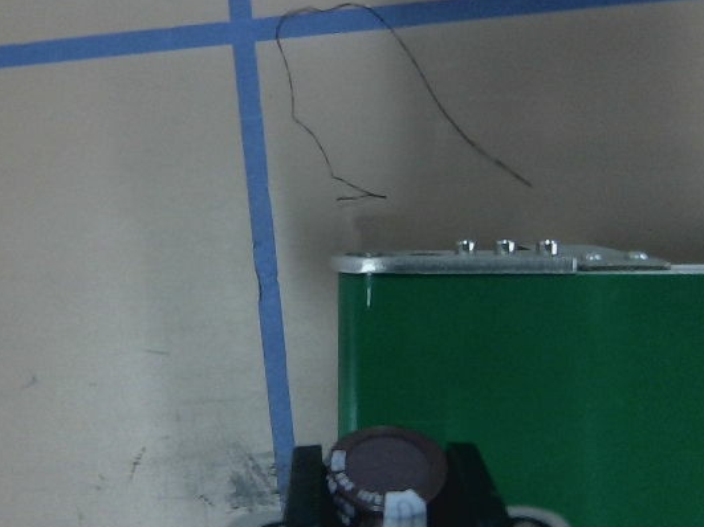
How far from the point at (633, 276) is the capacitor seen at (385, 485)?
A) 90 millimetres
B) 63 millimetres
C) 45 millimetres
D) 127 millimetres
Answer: D
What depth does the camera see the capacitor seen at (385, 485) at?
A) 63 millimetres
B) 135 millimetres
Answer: B
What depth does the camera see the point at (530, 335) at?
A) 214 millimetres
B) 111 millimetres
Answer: A
